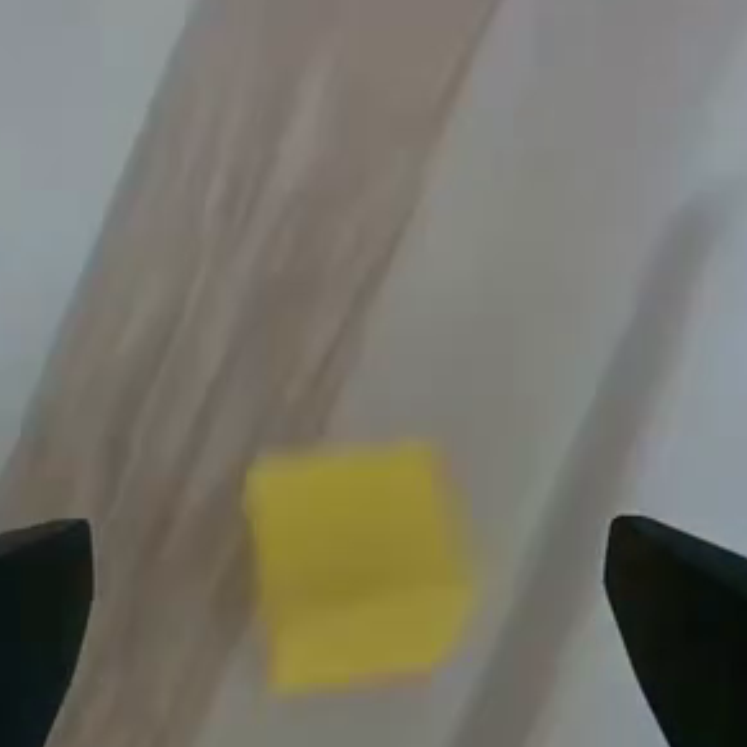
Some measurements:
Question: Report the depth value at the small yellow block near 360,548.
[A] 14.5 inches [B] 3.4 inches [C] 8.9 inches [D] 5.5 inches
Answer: D

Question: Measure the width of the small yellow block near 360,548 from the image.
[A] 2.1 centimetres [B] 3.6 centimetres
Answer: B

